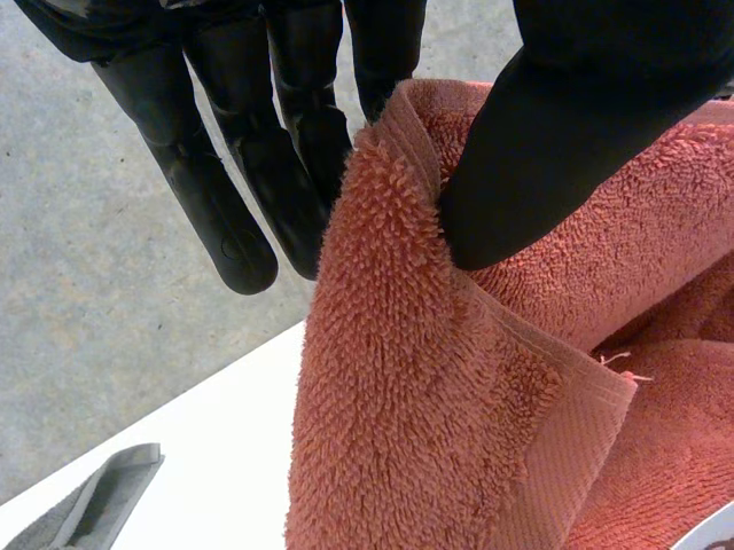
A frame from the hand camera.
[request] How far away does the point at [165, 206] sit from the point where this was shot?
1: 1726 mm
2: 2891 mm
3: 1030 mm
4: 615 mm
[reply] 4
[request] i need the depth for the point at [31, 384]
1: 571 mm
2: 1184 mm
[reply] 1
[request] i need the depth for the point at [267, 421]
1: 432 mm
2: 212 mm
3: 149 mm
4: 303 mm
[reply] 1
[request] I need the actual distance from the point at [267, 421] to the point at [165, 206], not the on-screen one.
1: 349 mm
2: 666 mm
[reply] 1
